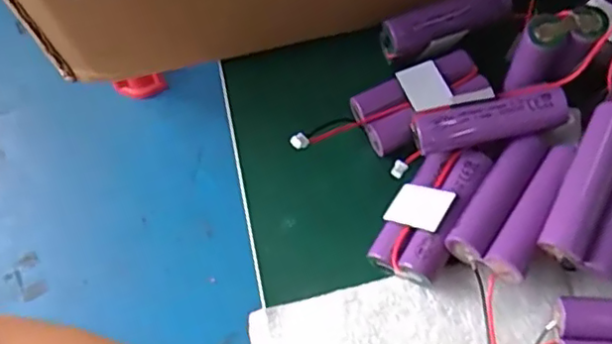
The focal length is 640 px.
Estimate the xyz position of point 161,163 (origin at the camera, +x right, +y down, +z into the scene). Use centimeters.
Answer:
(-27.9, -1.7, 125.7)

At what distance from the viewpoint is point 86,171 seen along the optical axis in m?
1.24

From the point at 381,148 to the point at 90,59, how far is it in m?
0.16

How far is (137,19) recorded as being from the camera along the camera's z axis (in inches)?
12.67

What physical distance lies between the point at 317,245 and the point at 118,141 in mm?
1007

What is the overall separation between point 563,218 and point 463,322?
6.3cm

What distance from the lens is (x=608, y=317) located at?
0.836ft

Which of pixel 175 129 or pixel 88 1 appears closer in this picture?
pixel 88 1

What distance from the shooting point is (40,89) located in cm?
130.6

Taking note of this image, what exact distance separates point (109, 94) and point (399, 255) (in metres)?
1.07

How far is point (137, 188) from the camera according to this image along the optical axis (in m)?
1.24

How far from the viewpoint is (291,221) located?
0.32m

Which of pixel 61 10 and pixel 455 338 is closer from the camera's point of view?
pixel 455 338

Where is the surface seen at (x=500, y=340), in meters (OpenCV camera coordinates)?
(0.083, 0.072, 0.269)

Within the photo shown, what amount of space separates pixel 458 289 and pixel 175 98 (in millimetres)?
1057

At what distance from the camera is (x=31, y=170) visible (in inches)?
48.39

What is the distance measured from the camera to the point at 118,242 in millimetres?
1203

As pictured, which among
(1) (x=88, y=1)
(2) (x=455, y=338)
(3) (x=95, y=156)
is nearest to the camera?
(2) (x=455, y=338)

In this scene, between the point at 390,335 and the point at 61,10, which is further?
the point at 61,10

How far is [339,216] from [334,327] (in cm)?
5.6

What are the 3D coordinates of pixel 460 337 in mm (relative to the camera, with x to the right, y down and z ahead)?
(67, 71, 273)

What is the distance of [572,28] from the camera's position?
0.28 m

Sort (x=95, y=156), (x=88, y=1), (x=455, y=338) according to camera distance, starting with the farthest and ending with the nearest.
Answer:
(x=95, y=156), (x=88, y=1), (x=455, y=338)
